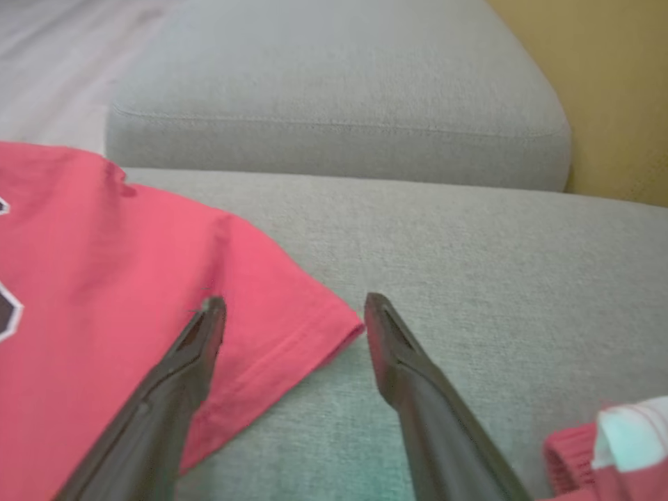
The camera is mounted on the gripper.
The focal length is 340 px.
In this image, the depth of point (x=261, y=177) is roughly 9.6 in.
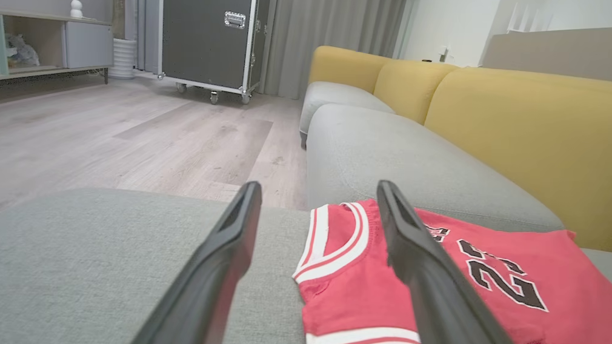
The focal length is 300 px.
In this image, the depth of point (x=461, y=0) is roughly 78.8 in.
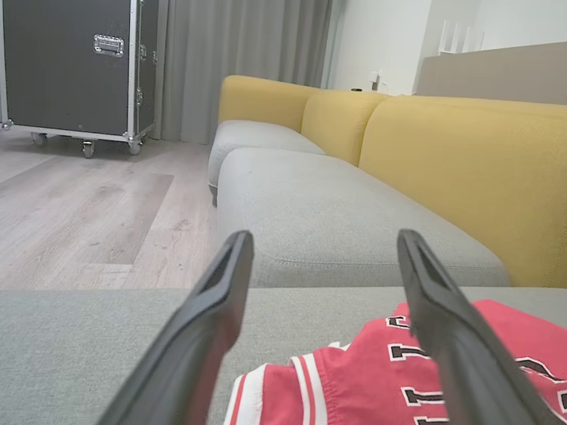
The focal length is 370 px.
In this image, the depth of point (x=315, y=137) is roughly 92.2 in.
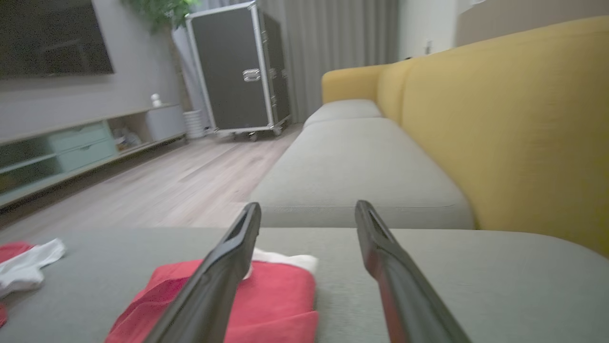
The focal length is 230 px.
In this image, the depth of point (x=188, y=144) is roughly 115.7 in.
